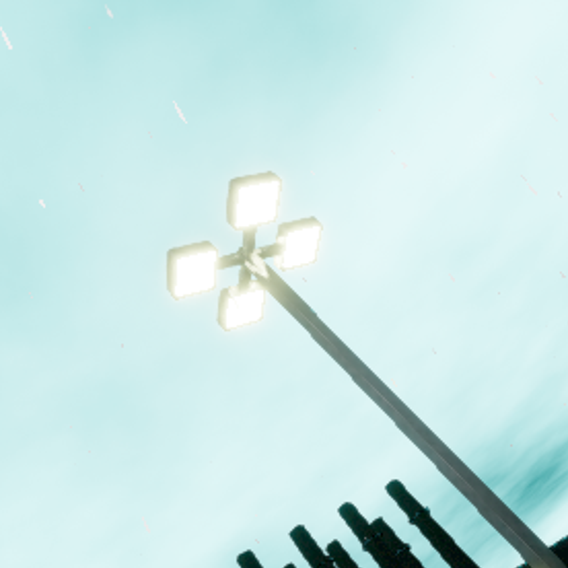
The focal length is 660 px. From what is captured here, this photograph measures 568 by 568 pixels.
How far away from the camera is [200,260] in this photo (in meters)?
9.11

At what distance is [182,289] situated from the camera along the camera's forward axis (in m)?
9.21

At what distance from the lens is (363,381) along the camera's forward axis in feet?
25.6

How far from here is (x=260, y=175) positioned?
9.10 metres

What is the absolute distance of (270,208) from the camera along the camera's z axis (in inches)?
367

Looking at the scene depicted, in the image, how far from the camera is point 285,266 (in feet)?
33.3

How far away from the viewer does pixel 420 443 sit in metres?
7.14

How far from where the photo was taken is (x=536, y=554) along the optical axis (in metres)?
6.05
